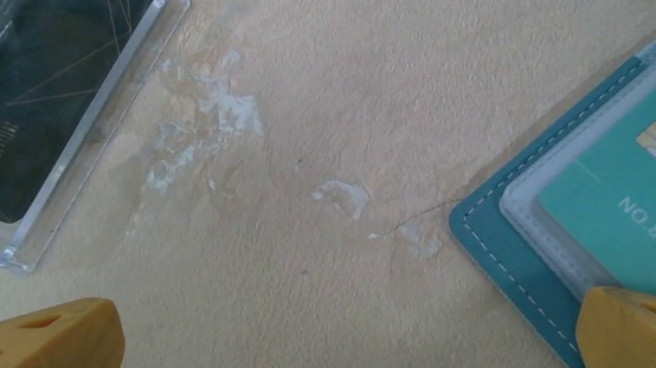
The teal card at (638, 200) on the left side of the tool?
No
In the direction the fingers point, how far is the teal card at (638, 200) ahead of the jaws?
0.010 metres
